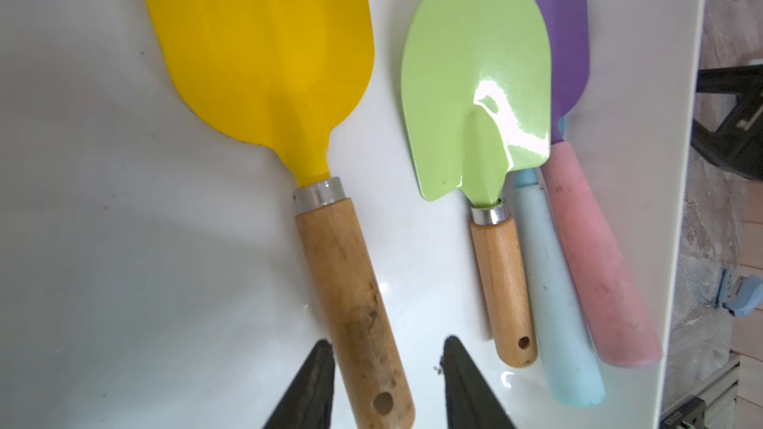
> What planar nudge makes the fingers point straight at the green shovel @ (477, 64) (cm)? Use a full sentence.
3.9 centimeters to the right and 6.8 centimeters up should do it.
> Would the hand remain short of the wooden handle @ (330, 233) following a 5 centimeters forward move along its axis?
no
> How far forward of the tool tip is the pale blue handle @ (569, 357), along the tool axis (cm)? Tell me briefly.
Something like 3.4 centimeters.
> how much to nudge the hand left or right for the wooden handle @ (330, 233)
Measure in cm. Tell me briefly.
2.0 centimeters to the left, approximately.
